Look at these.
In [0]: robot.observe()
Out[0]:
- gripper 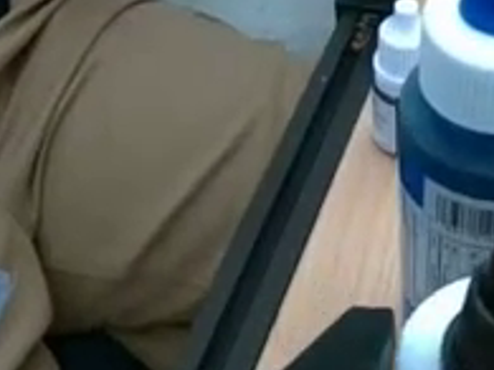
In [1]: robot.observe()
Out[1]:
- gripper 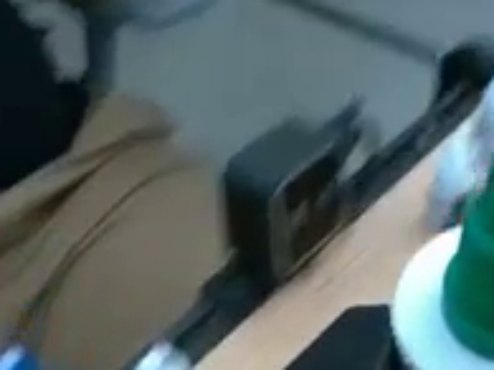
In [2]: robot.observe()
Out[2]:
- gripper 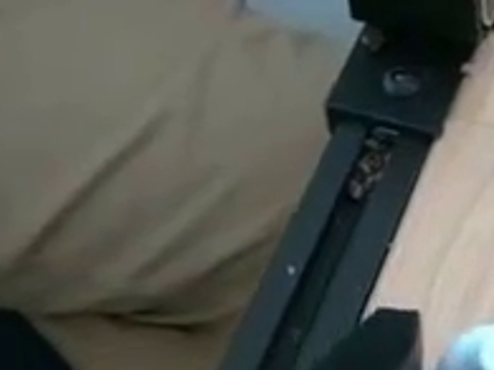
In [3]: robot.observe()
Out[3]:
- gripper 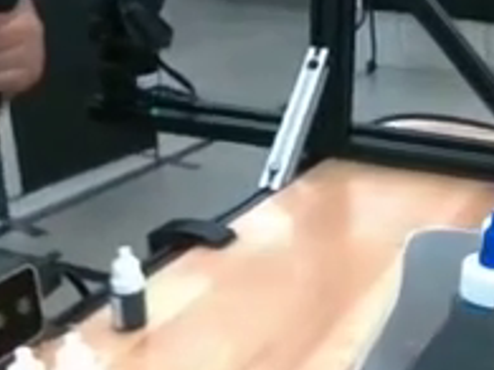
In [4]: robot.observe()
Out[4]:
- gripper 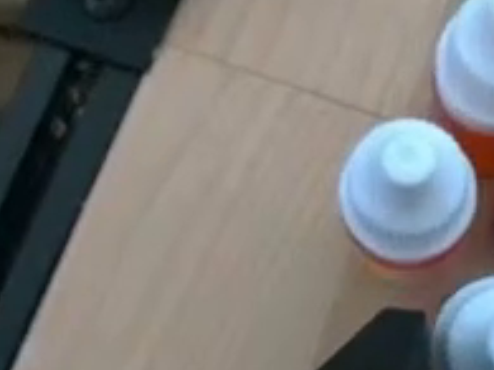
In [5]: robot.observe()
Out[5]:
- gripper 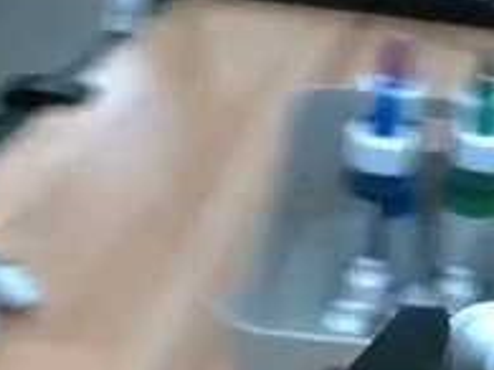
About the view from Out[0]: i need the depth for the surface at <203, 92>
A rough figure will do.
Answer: approx. 23 inches
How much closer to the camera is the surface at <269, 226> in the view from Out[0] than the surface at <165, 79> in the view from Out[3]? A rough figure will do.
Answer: 28 inches
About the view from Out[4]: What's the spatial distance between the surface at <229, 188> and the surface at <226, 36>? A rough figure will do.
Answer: approx. 1 inch
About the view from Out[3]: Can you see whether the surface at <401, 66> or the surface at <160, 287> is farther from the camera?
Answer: the surface at <401, 66>
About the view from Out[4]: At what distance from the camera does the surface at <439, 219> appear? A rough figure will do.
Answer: approx. 4 inches
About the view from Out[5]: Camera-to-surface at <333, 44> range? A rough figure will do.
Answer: approx. 27 inches
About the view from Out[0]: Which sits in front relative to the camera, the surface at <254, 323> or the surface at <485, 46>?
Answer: the surface at <485, 46>
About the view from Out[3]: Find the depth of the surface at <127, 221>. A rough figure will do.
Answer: approx. 107 inches
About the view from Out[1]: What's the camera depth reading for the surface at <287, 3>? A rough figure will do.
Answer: approx. 88 inches
